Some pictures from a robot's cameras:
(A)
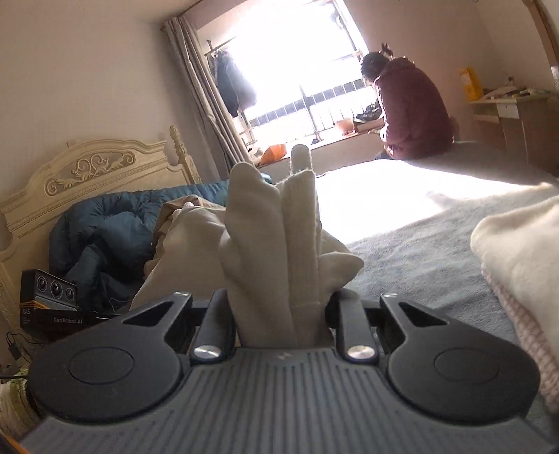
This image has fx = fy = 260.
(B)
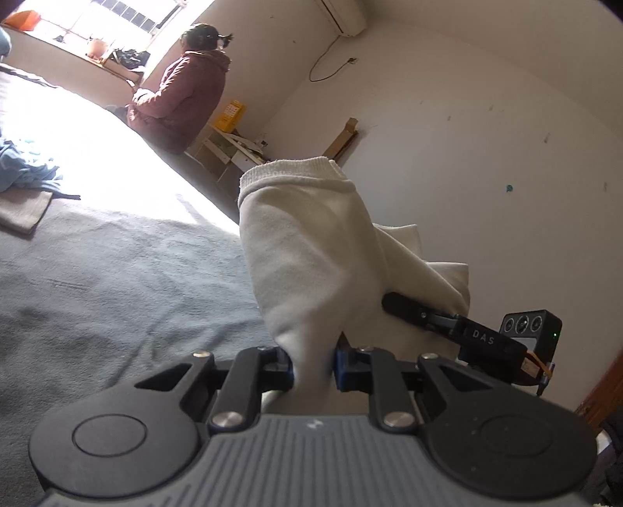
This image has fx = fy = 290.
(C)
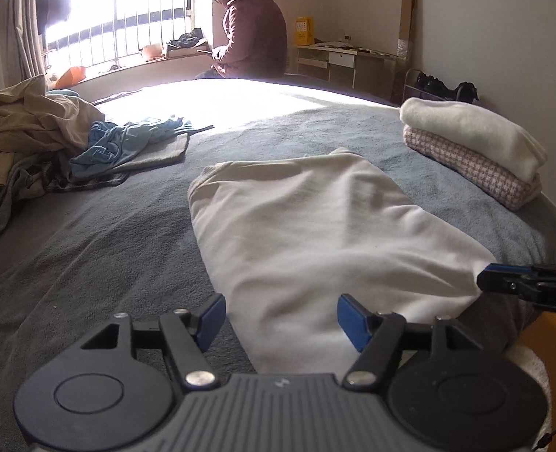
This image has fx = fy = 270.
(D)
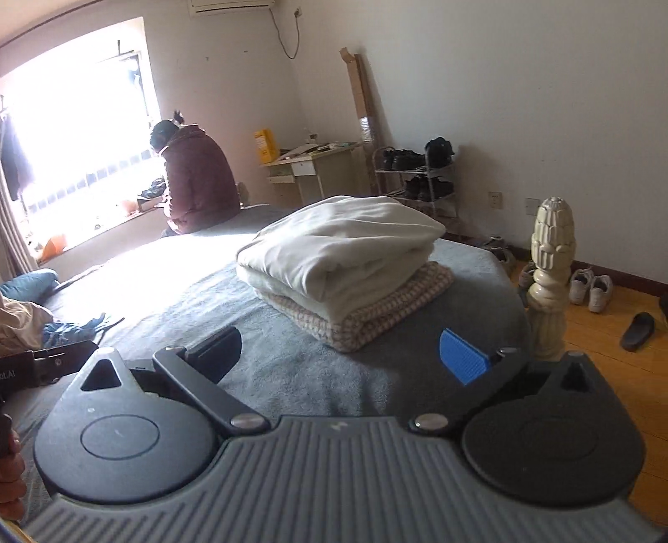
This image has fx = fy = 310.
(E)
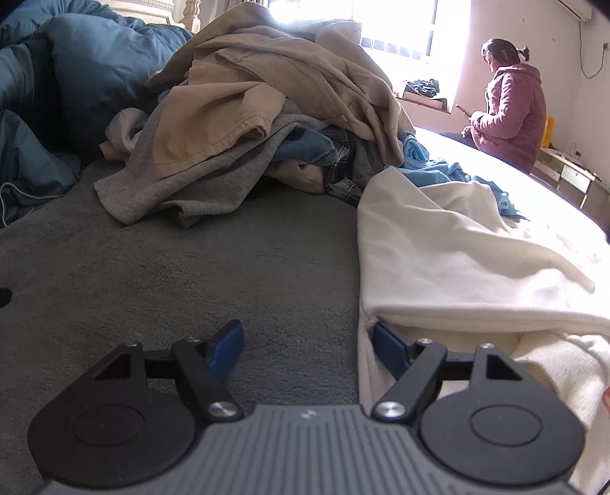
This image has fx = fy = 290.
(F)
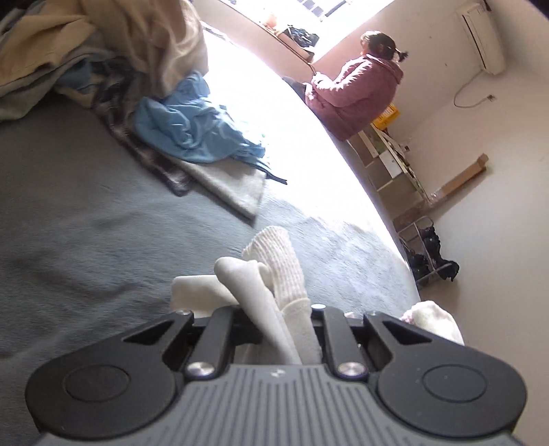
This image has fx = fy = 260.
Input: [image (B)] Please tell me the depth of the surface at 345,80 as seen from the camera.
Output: About 2.21 metres
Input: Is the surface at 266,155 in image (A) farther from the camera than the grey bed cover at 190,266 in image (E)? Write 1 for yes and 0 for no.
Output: 1
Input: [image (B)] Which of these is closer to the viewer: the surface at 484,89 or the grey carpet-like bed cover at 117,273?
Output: The grey carpet-like bed cover at 117,273
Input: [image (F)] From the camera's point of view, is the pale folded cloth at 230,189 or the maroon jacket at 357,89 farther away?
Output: The maroon jacket
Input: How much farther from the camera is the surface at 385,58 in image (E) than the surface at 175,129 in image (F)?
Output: 1.81 metres
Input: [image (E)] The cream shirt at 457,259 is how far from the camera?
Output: About 0.21 metres
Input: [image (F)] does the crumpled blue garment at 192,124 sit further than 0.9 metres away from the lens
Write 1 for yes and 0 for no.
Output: 0
